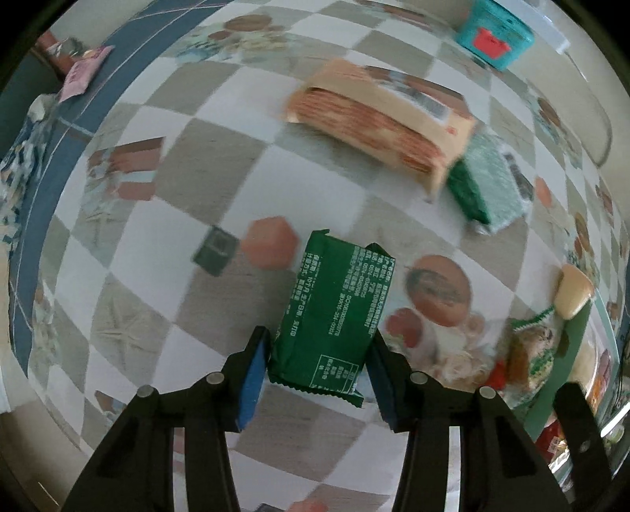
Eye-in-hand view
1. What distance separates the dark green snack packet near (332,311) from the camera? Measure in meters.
0.102
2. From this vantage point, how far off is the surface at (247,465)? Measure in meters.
0.120
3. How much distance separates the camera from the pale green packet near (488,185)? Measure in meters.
0.110
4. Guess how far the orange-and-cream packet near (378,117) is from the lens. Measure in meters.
0.101
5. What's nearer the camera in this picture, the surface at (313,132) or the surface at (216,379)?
surface at (216,379)
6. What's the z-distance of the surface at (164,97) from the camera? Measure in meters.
0.130
